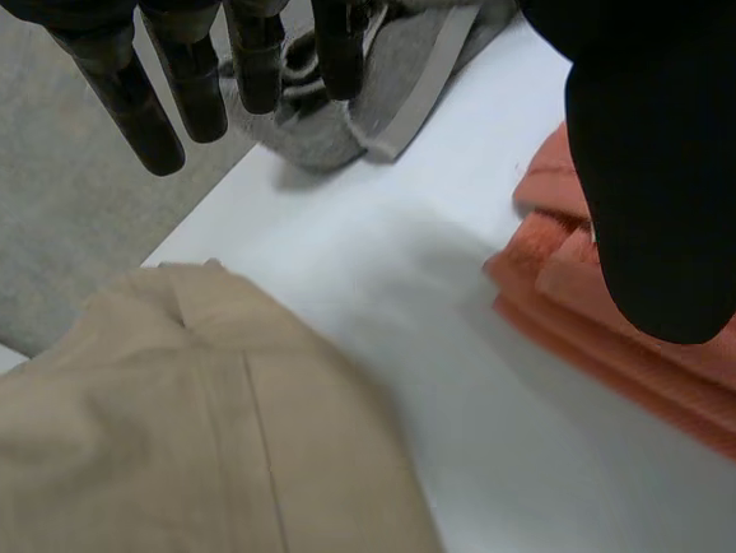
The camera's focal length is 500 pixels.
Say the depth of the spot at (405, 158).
32.9 cm from the camera.
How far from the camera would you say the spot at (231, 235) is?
Around 45.5 cm.
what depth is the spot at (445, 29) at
Roughly 33.7 cm from the viewpoint.
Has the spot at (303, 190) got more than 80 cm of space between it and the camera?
nope
